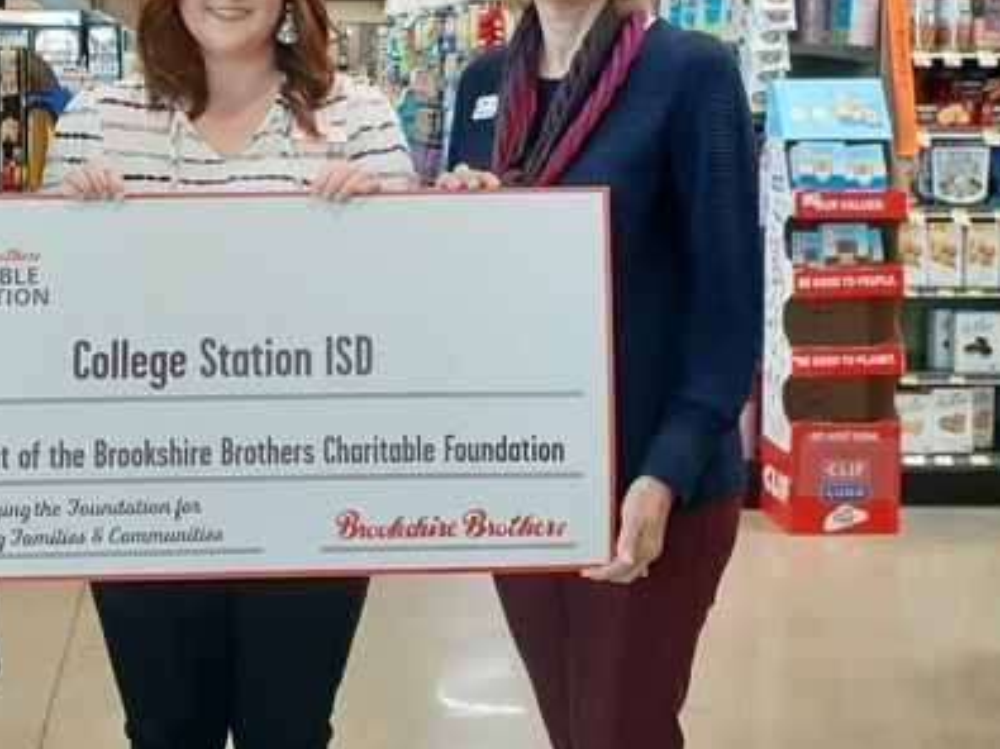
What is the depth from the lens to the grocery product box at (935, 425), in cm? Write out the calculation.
Edges: (899, 420), (975, 420)
Physical size across the view ≈ 30.1 cm
Size in pixels = 975 − 899 = 76 px
Focal length ≈ 1520 px
Distance from the camera = focal length × physical size ÷ size in pixels = 1520 × 30.1 ÷ 76 = 602.0 cm
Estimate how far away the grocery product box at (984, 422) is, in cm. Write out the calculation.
Edges: (982, 386), (983, 451)
Physical size across the view ≈ 26.2 cm
Size in pixels = √((983 − 982)² + (451 − 386)²) = 65 px
Distance from the camera = focal length × physical size ÷ size in pixels = 1520 × 26.2 ÷ 65 = 612.7 cm
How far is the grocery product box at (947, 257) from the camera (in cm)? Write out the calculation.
Edges: (944, 218), (945, 288)
Physical size across the view ≈ 27.9 cm
Size in pixels = √((945 − 944)² + (288 − 218)²) = 70 px
Distance from the camera = focal length × physical size ÷ size in pixels = 1520 × 27.9 ÷ 70 = 605.8 cm
